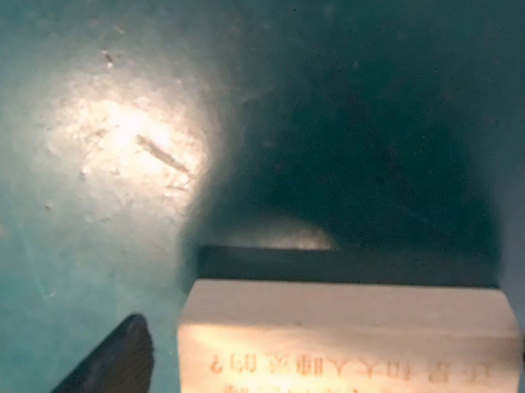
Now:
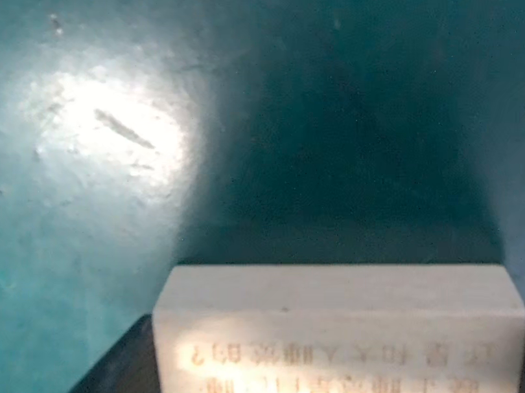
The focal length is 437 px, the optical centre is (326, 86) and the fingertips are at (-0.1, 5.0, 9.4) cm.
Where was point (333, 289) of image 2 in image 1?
[347, 307]
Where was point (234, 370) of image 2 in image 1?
[249, 379]
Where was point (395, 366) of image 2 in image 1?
[399, 382]
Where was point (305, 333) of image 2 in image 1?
[316, 346]
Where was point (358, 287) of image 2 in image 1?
[369, 305]
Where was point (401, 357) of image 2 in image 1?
[405, 373]
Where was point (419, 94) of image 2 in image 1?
[429, 129]
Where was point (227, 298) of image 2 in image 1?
[245, 311]
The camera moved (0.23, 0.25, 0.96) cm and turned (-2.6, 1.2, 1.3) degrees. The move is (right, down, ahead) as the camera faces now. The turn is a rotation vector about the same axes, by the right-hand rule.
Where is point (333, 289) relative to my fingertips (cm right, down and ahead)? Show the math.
Match in image 1: (347, 307)
Lens distortion: small
Corrected for the turn = (347, 307) rotated by (2.6, -1.2, -1.3) degrees = (342, 282)
Shift in x = 342 - 333 = 9 px, too small to triangulate
Estimated depth ≈ 8.6 cm
Right of the camera ≈ 0.1 cm
Down from the camera ≈ 3.8 cm
From the fingertips = (right, down, depth) - fingertips = (0.1, 3.8, 8.6) - (-0.1, 5.0, 9.4) = (0.2, -1.2, -0.8) cm
If I closed now, would that point be between the fingertips? maybe
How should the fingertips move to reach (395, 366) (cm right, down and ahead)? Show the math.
Match in image 1: (399, 382)
Lens distortion: small, but non-square pixels can throw off triangulation
Estimated depth ≈ 8.0 cm
Right of the camera ≈ 1.3 cm
Down from the camera ≈ 4.8 cm
From the fingertips = (right, down, depth) - fingertips = (1.3, 4.8, 8.0) - (-0.1, 5.0, 9.4) = (1.4, -0.2, -1.4) cm
If I closed now, would that point be between the fingertips? yes
